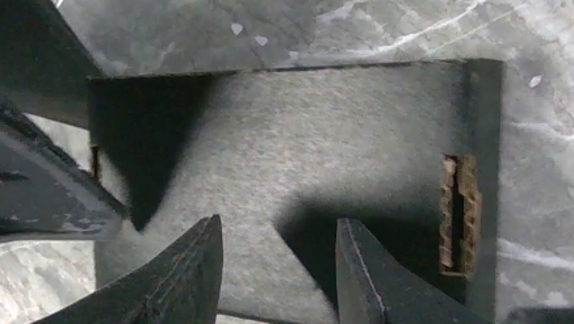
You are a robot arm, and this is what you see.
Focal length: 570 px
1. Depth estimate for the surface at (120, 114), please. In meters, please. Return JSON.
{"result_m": 0.189}
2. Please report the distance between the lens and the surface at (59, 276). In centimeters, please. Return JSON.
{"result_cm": 25.5}
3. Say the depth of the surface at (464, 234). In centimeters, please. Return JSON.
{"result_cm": 14.0}
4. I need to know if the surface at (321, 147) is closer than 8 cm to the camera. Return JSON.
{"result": false}
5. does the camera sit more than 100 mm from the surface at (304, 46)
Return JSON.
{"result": true}
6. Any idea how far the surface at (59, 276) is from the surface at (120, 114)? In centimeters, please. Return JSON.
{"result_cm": 10.4}
